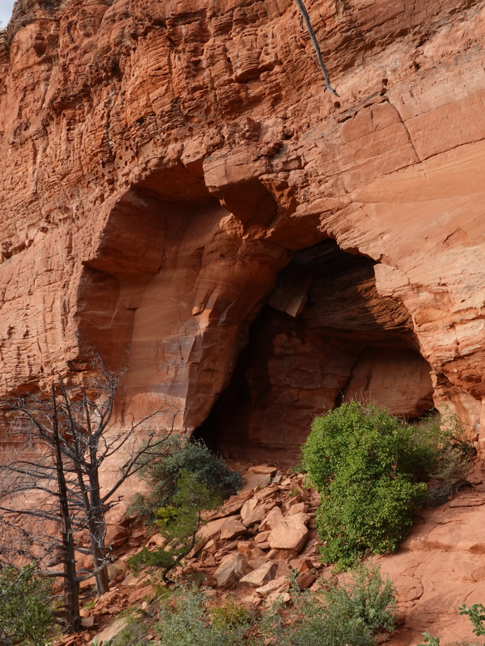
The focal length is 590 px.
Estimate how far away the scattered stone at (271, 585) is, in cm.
707.4
